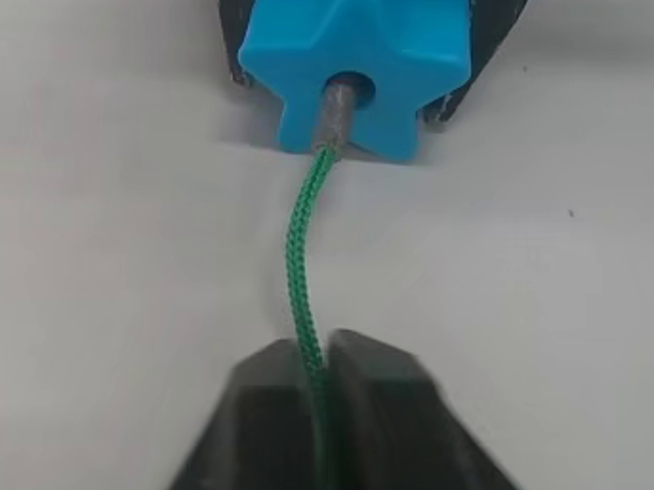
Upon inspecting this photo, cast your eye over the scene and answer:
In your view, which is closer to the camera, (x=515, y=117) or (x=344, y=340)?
(x=344, y=340)

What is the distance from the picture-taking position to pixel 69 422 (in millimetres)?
91

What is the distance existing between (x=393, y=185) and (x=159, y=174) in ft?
0.12

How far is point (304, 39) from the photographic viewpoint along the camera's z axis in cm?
10.9

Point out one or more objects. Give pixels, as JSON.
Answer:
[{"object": "lace", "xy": [298, 256]}]

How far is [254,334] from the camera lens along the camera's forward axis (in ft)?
0.33

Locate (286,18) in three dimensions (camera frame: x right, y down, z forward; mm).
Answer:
(-6, -33, 113)

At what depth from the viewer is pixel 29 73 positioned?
0.423ft

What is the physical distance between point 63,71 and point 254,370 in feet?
0.25

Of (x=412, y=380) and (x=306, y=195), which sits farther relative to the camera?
(x=306, y=195)

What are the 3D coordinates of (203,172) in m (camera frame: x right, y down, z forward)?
(-0.020, -0.011, 0.120)

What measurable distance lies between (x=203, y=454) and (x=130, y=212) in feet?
0.17

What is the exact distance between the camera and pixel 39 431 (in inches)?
3.56

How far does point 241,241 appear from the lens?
112 millimetres

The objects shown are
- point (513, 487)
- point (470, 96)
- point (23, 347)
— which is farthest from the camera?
point (470, 96)

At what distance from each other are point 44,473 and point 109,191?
0.05 meters

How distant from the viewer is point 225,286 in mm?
105

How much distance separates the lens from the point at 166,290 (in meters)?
0.10
